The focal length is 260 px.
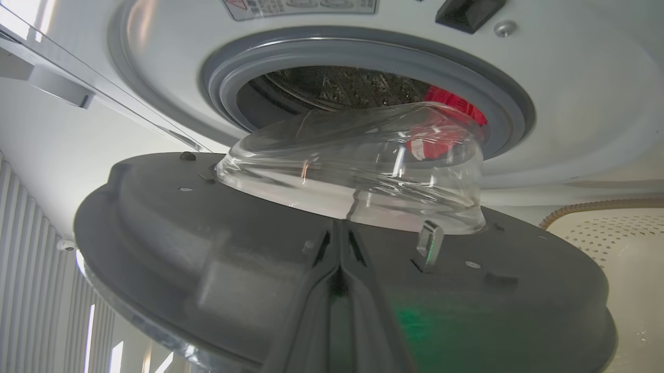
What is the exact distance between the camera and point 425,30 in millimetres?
126

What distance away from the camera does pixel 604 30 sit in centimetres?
10.1

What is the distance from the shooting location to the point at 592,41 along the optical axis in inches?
4.25

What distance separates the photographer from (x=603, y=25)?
9.8cm

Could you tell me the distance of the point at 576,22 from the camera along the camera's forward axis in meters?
0.101
